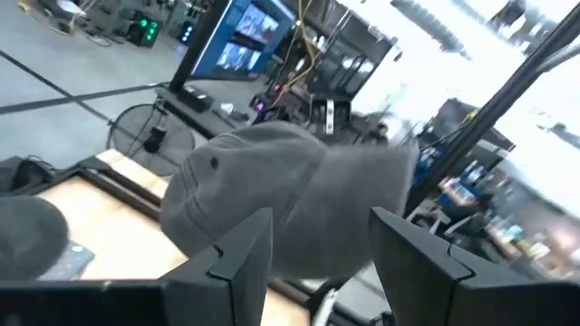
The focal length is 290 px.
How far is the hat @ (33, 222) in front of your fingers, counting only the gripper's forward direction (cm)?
18.9 cm

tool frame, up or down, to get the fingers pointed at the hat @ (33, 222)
Down

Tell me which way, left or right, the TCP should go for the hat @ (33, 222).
Left

